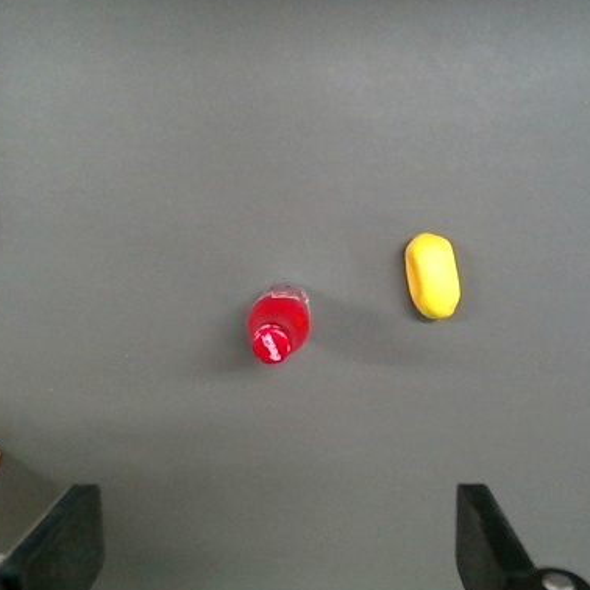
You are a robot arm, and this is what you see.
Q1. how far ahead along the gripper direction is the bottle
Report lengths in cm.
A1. Approximately 33.2 cm.

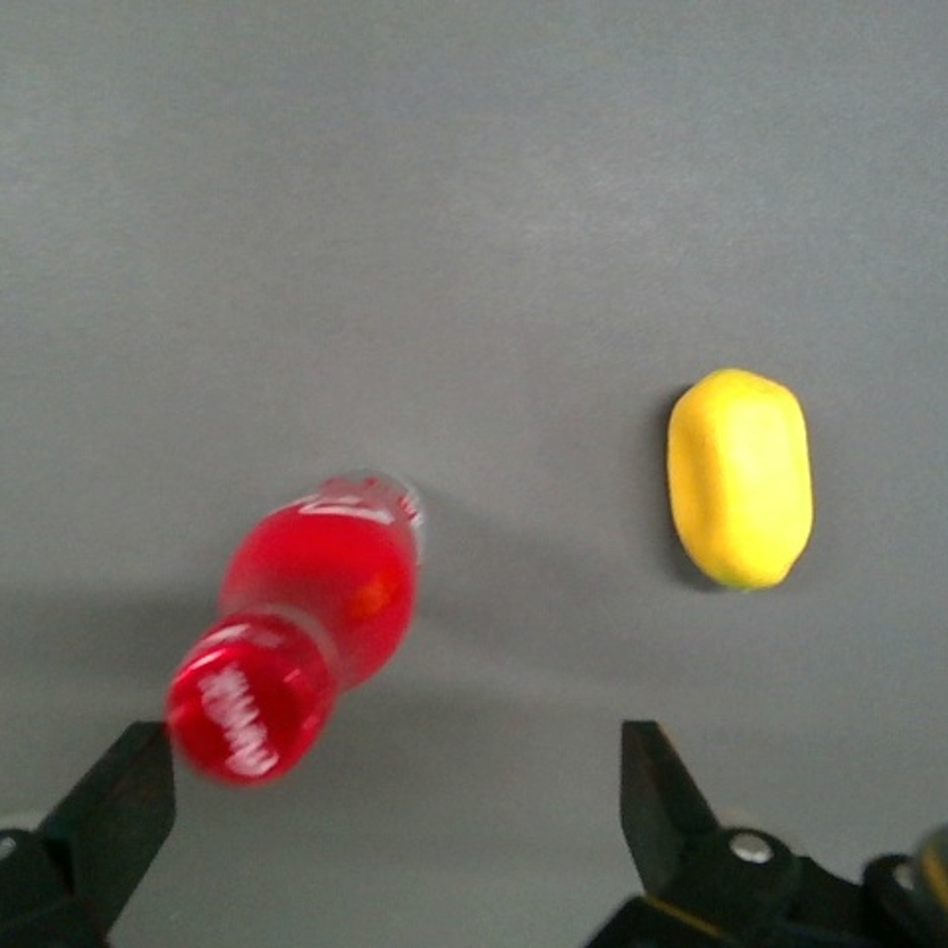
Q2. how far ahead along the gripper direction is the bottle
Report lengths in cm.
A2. Approximately 1.1 cm.

